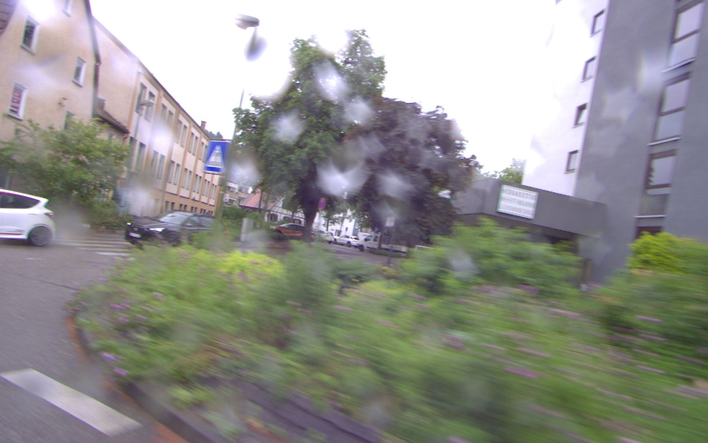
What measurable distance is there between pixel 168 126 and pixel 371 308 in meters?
37.1

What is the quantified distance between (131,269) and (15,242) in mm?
9230

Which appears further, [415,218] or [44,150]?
[44,150]

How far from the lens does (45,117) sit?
19.8 meters

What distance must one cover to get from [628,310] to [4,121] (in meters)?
21.9

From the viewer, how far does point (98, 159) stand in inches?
754

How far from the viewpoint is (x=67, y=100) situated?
69.6 ft

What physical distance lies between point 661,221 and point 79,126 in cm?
2417

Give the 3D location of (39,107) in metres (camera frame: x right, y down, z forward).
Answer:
(-13.51, -4.69, 18.47)

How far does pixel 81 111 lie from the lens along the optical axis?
896 inches

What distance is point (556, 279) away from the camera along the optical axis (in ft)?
15.8

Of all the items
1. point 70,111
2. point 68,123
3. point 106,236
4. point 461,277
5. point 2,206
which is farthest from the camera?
point 70,111

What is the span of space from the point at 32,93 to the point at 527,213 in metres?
21.2

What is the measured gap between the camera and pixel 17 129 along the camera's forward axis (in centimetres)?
1804

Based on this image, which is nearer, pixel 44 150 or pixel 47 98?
pixel 44 150

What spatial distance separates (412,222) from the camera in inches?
543

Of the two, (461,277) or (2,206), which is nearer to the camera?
(461,277)

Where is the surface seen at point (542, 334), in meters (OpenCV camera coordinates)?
(1.51, 0.87, 3.28)

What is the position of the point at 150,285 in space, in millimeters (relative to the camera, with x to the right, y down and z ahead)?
(-2432, 737, 4999)

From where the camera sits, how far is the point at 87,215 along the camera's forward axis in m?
20.0

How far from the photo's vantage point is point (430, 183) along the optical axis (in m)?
14.2

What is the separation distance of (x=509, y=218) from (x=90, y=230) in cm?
1871

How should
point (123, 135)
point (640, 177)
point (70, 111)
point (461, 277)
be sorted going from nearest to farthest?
point (461, 277)
point (640, 177)
point (70, 111)
point (123, 135)
